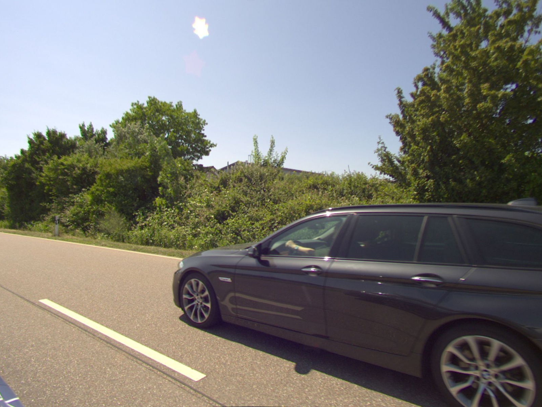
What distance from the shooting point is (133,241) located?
1561cm

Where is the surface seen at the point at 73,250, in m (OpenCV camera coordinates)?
(-7.34, 1.69, 12.14)

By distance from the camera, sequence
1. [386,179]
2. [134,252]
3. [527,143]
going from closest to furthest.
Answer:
[527,143] < [134,252] < [386,179]

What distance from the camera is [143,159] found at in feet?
59.5

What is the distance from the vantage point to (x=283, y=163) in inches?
890

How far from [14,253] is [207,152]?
90.6ft

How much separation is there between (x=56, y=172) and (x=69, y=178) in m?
1.56

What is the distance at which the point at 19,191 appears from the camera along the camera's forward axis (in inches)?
1119

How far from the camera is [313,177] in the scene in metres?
16.7

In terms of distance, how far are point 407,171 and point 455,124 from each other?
185 centimetres

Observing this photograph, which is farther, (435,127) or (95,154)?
(95,154)

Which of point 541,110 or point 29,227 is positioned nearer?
point 541,110

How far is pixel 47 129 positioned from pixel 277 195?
2434cm

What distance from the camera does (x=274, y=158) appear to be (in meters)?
22.0

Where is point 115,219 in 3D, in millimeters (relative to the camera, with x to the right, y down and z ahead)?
(-8650, 855, 18285)

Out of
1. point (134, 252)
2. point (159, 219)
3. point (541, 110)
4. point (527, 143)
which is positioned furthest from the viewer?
point (159, 219)

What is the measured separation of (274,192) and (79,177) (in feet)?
52.0

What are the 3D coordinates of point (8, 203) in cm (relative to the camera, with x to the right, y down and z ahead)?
(-2431, 2, 3004)

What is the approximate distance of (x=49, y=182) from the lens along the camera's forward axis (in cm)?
2397

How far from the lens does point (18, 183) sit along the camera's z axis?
2729cm

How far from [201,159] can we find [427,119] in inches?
1216

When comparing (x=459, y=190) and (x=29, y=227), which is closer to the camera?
(x=459, y=190)

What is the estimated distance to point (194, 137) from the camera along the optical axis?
37619 mm
